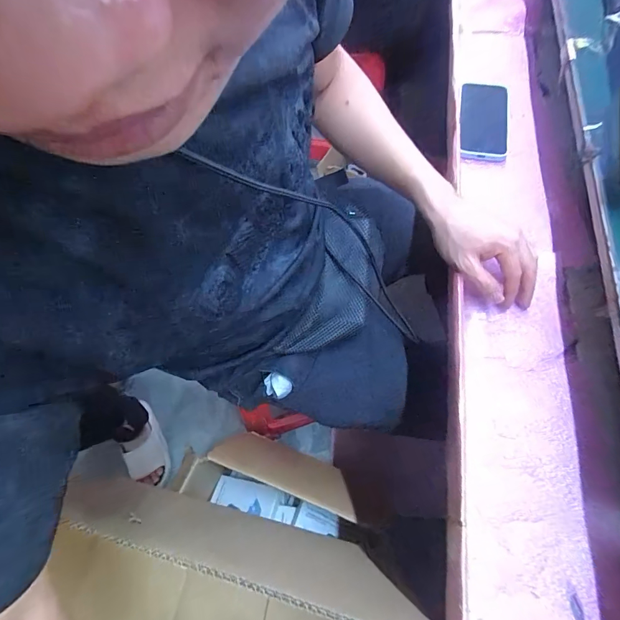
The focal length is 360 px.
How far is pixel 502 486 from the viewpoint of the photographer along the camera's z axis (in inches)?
15.32

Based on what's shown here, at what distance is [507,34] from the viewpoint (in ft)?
2.239

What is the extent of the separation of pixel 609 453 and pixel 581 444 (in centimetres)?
2.5

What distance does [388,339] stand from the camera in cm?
55.9

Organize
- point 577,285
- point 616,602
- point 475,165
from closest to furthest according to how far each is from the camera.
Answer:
point 616,602 → point 577,285 → point 475,165

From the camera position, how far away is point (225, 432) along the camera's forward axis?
1.058 metres

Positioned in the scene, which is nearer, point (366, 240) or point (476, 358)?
point (476, 358)

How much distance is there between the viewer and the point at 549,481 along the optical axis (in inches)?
15.26

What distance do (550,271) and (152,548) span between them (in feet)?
1.796

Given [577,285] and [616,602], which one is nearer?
[616,602]

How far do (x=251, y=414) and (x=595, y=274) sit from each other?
69.9 centimetres

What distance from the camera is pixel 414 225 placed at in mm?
633

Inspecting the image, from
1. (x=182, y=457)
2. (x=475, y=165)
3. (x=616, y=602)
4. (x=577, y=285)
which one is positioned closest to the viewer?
(x=616, y=602)

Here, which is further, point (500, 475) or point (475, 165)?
point (475, 165)

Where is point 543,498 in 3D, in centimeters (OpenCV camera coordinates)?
(24.4, 19.7, 38.1)

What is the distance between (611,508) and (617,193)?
33.0cm

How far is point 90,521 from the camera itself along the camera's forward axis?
34.7cm

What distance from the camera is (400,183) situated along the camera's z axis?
47.6cm

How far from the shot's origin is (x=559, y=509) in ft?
1.236

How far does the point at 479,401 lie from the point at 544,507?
0.388 feet

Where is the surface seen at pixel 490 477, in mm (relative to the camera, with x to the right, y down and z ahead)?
(195, 180, 394)

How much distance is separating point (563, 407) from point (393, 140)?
1.253 ft

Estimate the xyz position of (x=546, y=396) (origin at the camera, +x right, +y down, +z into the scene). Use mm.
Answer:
(272, 99, 420)
